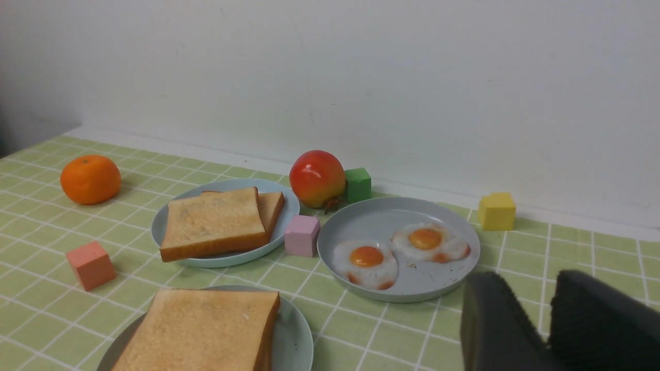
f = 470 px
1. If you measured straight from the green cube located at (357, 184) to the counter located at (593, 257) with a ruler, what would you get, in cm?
29.5 cm.
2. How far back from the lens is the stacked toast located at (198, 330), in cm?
40.3 cm.
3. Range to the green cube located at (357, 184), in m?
0.637 m.
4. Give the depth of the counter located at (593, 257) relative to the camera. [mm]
528 mm.
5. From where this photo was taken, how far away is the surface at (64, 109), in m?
0.940 m.
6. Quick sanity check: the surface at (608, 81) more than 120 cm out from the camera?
Nope.
